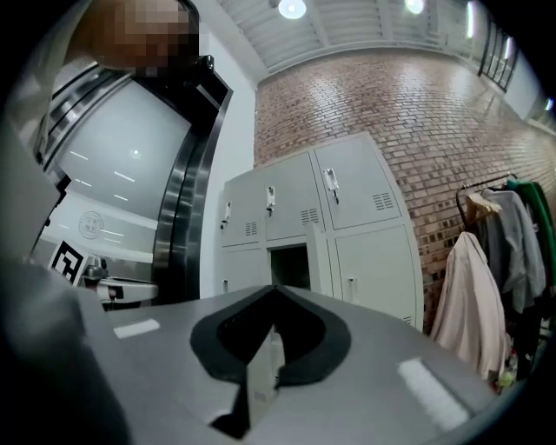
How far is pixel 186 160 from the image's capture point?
79.9 centimetres

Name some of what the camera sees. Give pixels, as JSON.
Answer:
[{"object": "open door", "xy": [314, 256]}]

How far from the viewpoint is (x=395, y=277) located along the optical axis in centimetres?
27.7
